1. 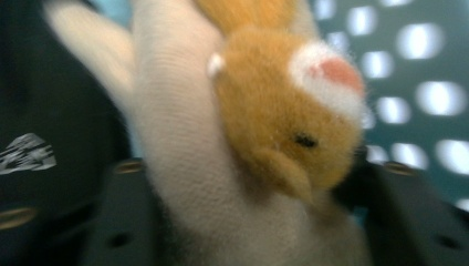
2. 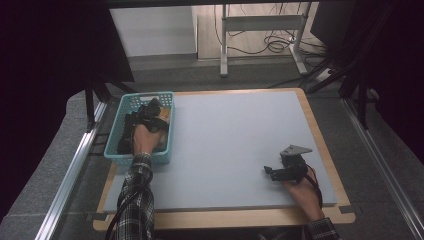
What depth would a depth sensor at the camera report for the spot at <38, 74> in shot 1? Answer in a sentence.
From the lens, the spot at <38, 74> in shot 1 is about 0.094 m away.
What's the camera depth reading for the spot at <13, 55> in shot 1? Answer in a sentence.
Relative to the camera, the spot at <13, 55> in shot 1 sits at a depth of 0.093 m.
